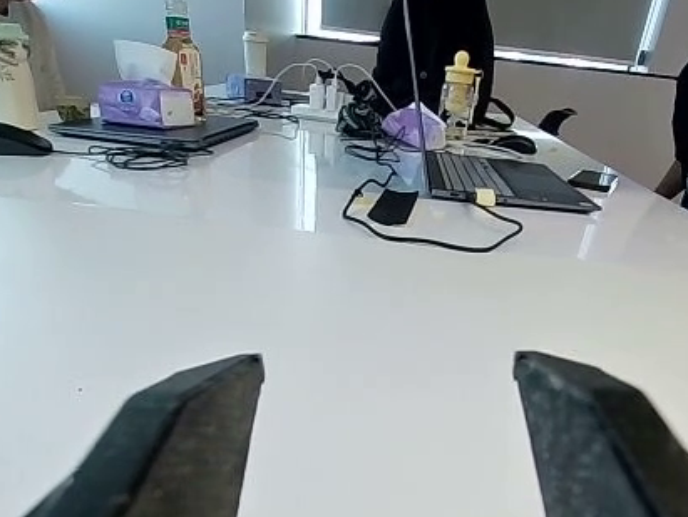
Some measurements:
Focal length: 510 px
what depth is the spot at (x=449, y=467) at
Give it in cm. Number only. 22.0
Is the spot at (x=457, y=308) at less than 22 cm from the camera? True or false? false
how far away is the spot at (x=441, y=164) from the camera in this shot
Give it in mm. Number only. 873
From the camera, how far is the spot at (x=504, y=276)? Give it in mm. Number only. 453
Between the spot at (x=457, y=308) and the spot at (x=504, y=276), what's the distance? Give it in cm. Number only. 9.5
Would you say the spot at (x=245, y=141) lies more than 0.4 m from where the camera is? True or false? true
